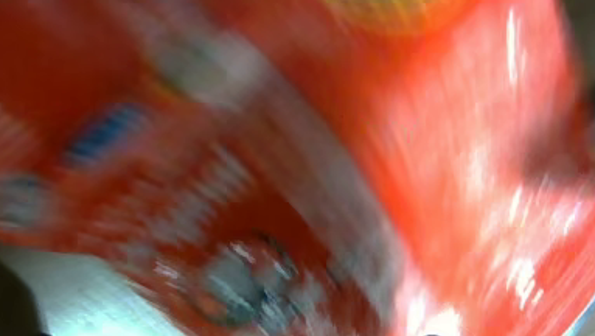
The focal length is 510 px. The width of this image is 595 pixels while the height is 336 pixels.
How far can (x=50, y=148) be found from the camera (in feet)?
0.277

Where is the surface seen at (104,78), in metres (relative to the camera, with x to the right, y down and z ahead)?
(-0.034, -0.016, 0.086)

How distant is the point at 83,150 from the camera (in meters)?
0.087

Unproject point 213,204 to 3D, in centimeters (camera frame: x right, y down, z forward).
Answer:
(-1.7, 0.7, 9.8)

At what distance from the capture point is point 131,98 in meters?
0.089

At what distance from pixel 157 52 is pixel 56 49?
0.017 m

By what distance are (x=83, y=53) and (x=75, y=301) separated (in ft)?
0.160

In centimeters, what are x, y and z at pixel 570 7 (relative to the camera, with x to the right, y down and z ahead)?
(8.2, -4.9, 16.6)

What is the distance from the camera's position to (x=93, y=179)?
8.8 cm

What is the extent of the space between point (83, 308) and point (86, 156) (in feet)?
0.108

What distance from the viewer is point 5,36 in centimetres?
7.9

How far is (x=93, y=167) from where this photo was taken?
88mm

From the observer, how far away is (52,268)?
0.092 m

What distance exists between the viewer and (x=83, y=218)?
0.293 ft

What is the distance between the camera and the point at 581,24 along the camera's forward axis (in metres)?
0.172
